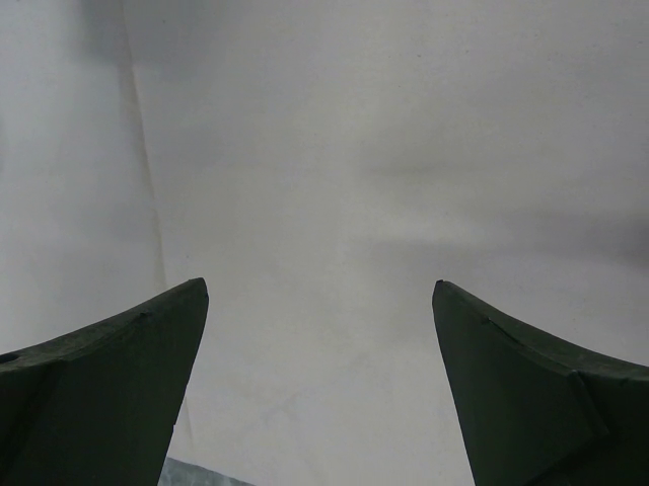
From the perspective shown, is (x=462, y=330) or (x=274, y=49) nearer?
(x=462, y=330)

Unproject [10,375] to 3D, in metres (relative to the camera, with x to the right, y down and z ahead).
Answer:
(-0.050, 0.021, 0.061)

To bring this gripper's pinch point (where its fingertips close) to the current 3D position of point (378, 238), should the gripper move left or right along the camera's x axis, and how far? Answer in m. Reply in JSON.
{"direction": "right", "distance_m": 0.032}

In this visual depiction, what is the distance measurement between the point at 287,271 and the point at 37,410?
19.3cm

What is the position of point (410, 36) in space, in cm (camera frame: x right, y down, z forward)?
(3.8, -10.1, 19.6)

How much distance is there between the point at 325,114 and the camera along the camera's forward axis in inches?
8.74

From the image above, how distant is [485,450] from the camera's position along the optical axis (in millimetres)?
99

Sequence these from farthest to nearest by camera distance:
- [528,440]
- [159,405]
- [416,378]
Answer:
[416,378] > [159,405] > [528,440]

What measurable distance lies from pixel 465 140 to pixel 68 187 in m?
0.300

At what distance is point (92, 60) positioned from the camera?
272 millimetres

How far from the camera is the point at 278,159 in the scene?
0.787 ft

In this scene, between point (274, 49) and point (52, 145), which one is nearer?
point (274, 49)

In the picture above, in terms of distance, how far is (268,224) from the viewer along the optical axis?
254mm

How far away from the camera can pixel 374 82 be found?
0.208 metres

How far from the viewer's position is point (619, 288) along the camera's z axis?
0.190 meters

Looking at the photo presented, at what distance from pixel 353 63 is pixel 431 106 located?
48mm

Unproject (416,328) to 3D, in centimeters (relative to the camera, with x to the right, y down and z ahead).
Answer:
(4.9, 5.2, 23.5)

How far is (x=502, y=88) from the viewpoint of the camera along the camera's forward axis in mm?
187

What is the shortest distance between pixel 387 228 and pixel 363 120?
0.060m

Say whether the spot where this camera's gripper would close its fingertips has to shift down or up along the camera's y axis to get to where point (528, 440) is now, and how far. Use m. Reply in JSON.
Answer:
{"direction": "down", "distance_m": 0.021}

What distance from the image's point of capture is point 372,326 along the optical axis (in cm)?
24.5

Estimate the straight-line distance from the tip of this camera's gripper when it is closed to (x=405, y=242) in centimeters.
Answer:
8.9

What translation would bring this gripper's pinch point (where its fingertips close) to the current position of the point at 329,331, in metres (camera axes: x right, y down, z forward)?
(0.003, 0.040, 0.109)

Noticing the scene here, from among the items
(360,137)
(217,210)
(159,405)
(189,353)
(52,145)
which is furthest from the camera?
(52,145)

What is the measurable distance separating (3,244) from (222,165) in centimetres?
26.5

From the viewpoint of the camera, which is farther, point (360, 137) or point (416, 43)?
point (360, 137)

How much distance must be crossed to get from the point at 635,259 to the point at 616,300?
0.071 ft
